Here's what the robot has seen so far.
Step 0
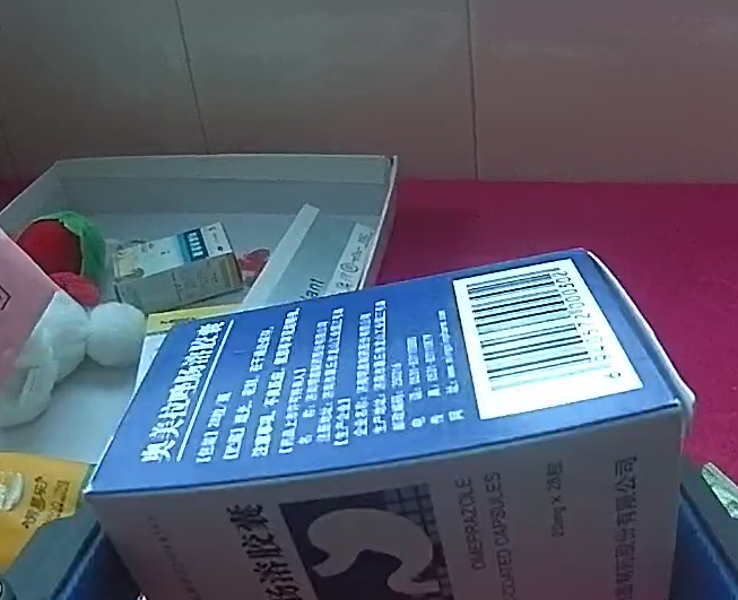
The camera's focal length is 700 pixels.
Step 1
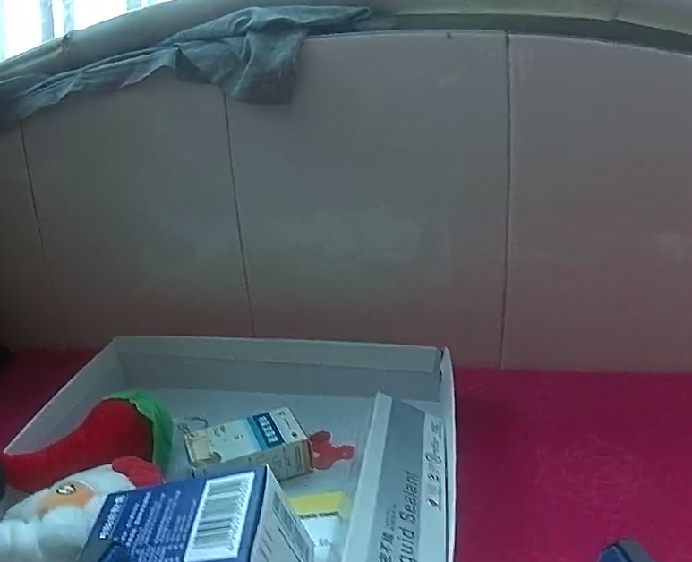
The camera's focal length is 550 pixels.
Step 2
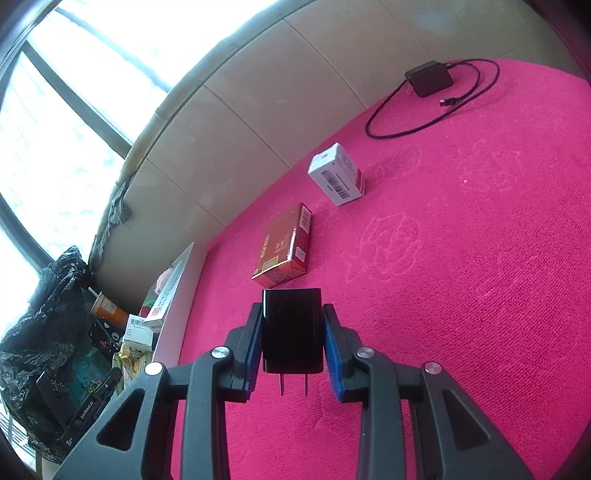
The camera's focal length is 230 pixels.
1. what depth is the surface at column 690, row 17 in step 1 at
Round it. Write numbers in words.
thirty-three centimetres
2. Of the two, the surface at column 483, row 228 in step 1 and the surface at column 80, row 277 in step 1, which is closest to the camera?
the surface at column 483, row 228 in step 1
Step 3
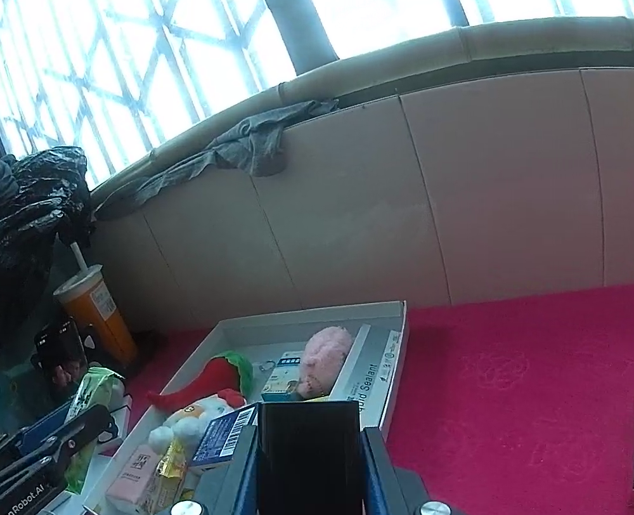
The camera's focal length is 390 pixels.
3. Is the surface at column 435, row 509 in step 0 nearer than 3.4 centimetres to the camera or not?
no
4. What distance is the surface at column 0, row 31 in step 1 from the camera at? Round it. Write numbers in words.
sixty-two centimetres
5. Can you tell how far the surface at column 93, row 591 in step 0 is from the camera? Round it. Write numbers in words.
eight centimetres
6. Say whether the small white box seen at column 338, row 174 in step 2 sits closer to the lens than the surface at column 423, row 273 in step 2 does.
no
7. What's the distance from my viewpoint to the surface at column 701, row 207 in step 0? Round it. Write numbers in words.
forty-one centimetres
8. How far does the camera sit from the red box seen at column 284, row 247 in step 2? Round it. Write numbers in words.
twenty-one centimetres
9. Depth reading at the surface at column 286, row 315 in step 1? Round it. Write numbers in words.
forty-three centimetres
